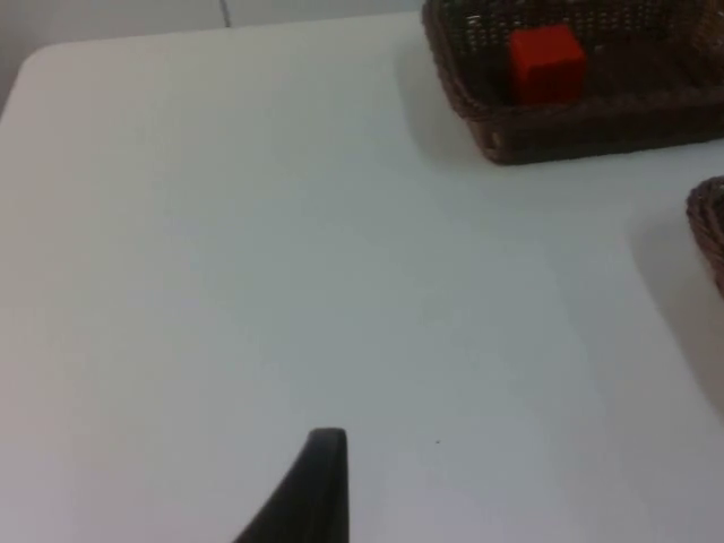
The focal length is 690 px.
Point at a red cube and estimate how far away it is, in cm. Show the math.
Position in the image: (546, 55)
Edge pixels: (512, 67), (584, 62)
Apparent size = sqrt((584 - 512)^2 + (67 - 62)^2) = 72 px
Physical size ≈ 5.7 cm
Depth = focal length * physical size / apparent size = 690 * 5.7 / 72 = 54.6 cm
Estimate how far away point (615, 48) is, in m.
0.655
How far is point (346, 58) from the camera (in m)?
0.698
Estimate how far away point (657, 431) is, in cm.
42.6
